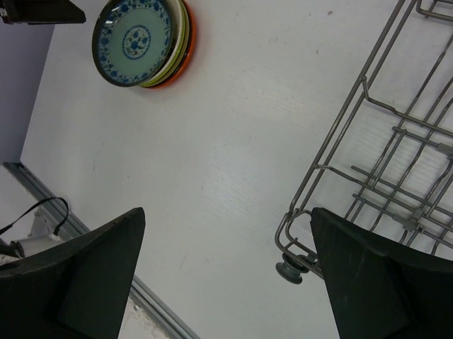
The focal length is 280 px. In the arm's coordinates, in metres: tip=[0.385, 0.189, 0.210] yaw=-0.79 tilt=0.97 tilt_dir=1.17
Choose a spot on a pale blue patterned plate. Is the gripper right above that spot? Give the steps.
Pale blue patterned plate: at (132, 35)
Where the gripper would land: (298, 198)
Gap right in the image ≈ -0.258 m
Gap up in the image ≈ 0.243 m
Image right, in the arm's axes = (cos(yaw), sin(yaw)) = (cos(-0.79), sin(-0.79)) = (0.704, -0.710)
Image up, in the arm's axes = (-sin(yaw), cos(yaw)) = (0.710, 0.704)
Move = gap right × image right + gap up × image up = -0.258 × (0.704, -0.710) + 0.243 × (0.710, 0.704) = (-0.009, 0.354) m
New position = tip + move = (0.385, 0.189) + (-0.009, 0.354) = (0.376, 0.543) m
Length of the move = √((-0.009)² + 0.354²) = 0.354 m
Lined up (within 0.02 m)? 0.354 ≥ 0.02, so no
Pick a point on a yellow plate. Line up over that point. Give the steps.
Yellow plate: at (151, 81)
Where the gripper would land: (298, 198)
Gap right in the image ≈ -0.221 m
Gap up in the image ≈ 0.164 m
Image right, in the arm's axes = (cos(yaw), sin(yaw)) = (cos(-0.79), sin(-0.79)) = (0.704, -0.710)
Image up, in the arm's axes = (-sin(yaw), cos(yaw)) = (0.710, 0.704)
Move = gap right × image right + gap up × image up = -0.221 × (0.704, -0.710) + 0.164 × (0.710, 0.704) = (-0.039, 0.272) m
New position = tip + move = (0.385, 0.189) + (-0.039, 0.272) = (0.346, 0.461) m
Length of the move = √((-0.039)² + 0.272²) = 0.275 m
Already lined up (within 0.02 m)? 0.275 ≥ 0.02, so no
